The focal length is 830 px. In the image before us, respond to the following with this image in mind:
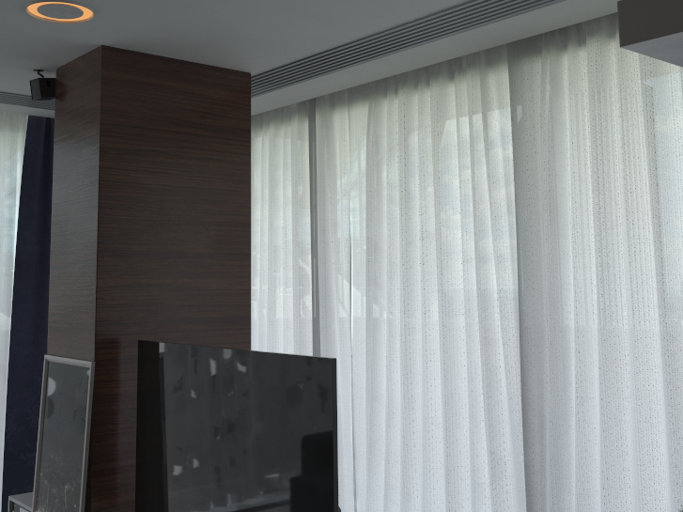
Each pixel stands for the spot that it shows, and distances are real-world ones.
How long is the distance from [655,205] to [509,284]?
0.80 meters

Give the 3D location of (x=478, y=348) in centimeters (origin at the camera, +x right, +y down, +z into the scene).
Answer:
(62, 41, 388)

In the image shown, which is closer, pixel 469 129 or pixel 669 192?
pixel 669 192

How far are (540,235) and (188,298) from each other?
5.14ft

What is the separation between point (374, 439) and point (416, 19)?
2159 millimetres

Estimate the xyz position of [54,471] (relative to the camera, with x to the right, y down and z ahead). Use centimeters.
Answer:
(-124, 93, 362)

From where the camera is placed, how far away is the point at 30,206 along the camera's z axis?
16.1 ft

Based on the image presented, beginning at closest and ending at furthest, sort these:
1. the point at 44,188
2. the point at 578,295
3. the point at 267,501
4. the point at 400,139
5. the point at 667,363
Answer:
the point at 267,501 < the point at 667,363 < the point at 578,295 < the point at 400,139 < the point at 44,188

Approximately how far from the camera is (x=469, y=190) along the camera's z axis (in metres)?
3.91

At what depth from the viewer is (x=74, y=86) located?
3675 millimetres

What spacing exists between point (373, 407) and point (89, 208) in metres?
1.77

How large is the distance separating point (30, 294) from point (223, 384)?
8.00 ft

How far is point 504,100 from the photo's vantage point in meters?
3.74

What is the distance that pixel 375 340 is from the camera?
432 centimetres

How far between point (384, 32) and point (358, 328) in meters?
1.69

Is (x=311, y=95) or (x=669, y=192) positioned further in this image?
(x=311, y=95)

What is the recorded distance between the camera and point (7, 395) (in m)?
4.82

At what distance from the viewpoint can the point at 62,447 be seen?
141 inches

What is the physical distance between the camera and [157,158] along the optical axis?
3643mm

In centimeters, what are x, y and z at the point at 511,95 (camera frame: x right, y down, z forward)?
(76, -71, 369)

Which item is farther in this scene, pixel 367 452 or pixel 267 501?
pixel 367 452

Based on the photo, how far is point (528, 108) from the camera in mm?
3611

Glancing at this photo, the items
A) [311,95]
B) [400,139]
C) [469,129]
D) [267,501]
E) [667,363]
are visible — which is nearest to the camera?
[267,501]
